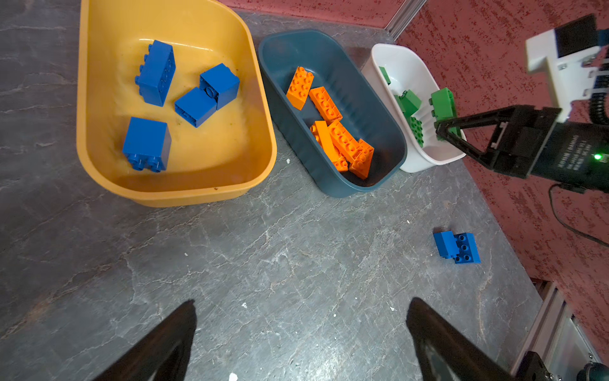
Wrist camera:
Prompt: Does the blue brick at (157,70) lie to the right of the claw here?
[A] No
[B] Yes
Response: A

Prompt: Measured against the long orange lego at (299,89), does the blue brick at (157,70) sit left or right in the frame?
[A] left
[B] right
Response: A

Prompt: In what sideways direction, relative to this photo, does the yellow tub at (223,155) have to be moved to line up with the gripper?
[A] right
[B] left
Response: A

